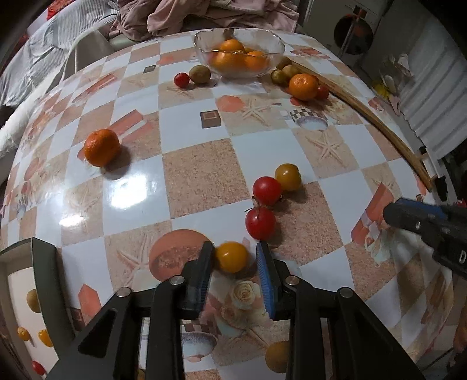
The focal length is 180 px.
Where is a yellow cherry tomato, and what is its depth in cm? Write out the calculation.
Location: (231, 256)
Edge pixels: (227, 241), (238, 271)
Span in the image = sqrt((238 - 227)^2 + (271 - 241)^2) = 32 px
Real span: about 2.1 cm
Depth = focal length * real span / span in the image = 180 * 2.1 / 32 = 11.8 cm
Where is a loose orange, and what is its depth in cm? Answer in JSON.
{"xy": [101, 147], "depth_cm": 12.5}
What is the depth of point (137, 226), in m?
0.13
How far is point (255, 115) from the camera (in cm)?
17.7
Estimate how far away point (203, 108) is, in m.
0.18
